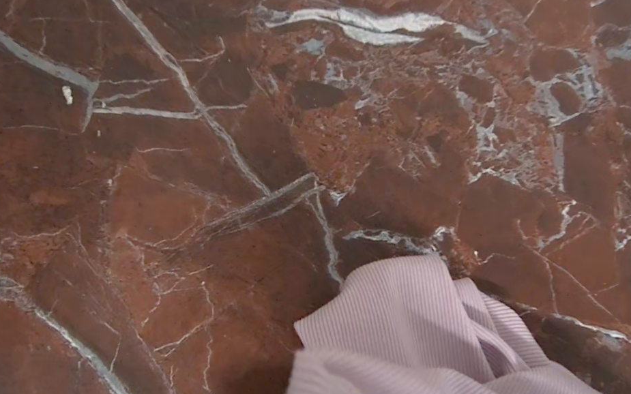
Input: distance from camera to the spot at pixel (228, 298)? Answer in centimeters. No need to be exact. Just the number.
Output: 22
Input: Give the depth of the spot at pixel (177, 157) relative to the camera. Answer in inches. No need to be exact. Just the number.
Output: 9
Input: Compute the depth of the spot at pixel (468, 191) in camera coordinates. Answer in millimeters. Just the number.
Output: 243
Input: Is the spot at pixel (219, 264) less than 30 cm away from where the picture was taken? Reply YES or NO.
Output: YES
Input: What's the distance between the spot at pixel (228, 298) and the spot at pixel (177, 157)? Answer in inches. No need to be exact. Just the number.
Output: 3
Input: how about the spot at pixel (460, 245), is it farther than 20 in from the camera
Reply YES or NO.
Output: NO
